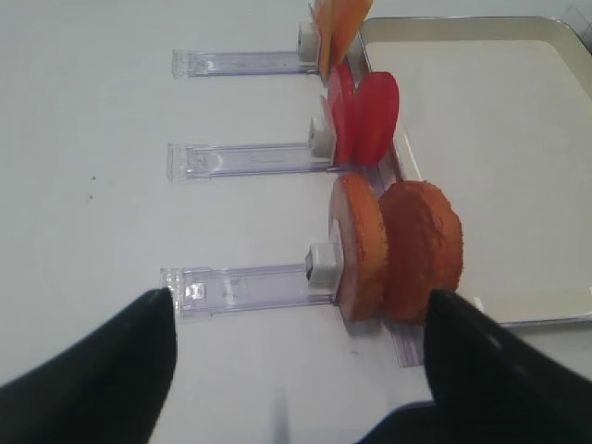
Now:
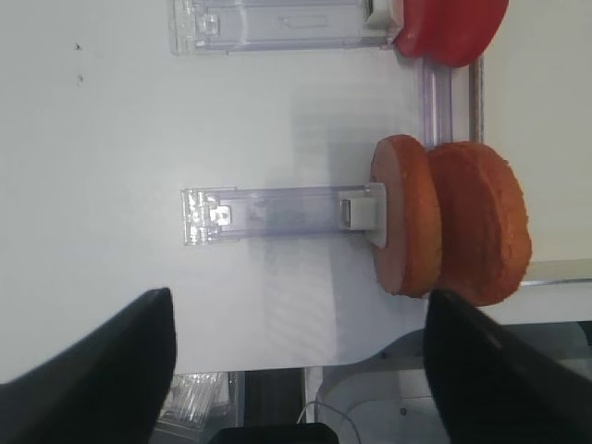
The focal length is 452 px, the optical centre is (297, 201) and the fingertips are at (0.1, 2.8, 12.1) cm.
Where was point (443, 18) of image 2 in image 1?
[360, 119]
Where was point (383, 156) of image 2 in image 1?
[336, 196]
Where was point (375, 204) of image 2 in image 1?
[333, 246]
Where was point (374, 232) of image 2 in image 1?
[334, 274]
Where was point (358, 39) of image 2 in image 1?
[309, 166]
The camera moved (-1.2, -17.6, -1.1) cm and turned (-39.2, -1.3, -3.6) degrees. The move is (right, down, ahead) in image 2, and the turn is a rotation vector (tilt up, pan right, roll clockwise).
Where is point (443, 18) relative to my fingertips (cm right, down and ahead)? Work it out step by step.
In image 1: (360, 119)
Lens distortion: small
Corrected for the turn = (360, 119) rotated by (39.2, 1.3, 3.6) degrees = (427, -321)
Parallax in y = -321 − 18 = -339 px
Pixels from centre = -321 − 201 = -522 px
Depth = (focal length × move down − pixels from centre × move ahead) / parallax = (452 × (-17.6) − (-522) × (-1.1)) / (-339) = (-7955.2 − 574.2) / (-339) = -8529.4 / (-339) = 25.2 cm
Right of the camera = (x − centre x) × depth / focal length = (443 − 297) × 25.2 / 452 = 8.1 cm
Down from the camera = (y − centre y) × depth / focal length = (18 − 201) × 25.2 / 452 = -10.2 cm
Offset = (right, down, depth) − fingertips = (8.1, -10.2, 25.2) − (0.1, 2.8, 12.1) = (8.0, -13.0, 13.1) cm
Between the fingers? no
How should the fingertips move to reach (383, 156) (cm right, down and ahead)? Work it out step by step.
In image 1: (336, 196)
Lens distortion: small
Corrected for the turn = (336, 196) rotated by (39.2, 1.3, 3.6) degrees = (373, -172)
Parallax in y = -172 − 156 = -328 px
Pixels from centre = -172 − 201 = -373 px
Depth = (focal length × move down − pixels from centre × move ahead) / parallax = (452 × (-17.6) − (-373) × (-1.1)) / (-328) = (-7955.2 − 410.3) / (-328) = -8365.5 / (-328) = 25.5 cm
Right of the camera = (x − centre x) × depth / focal length = (383 − 297) × 25.5 / 452 = 4.9 cm
Down from the camera = (y − centre y) × depth / focal length = (156 − 201) × 25.5 / 452 = -2.5 cm
Offset = (right, down, depth) − fingertips = (4.9, -2.5, 25.5) − (0.1, 2.8, 12.1) = (4.8, -5.3, 13.4) cm
Between the fingers? no
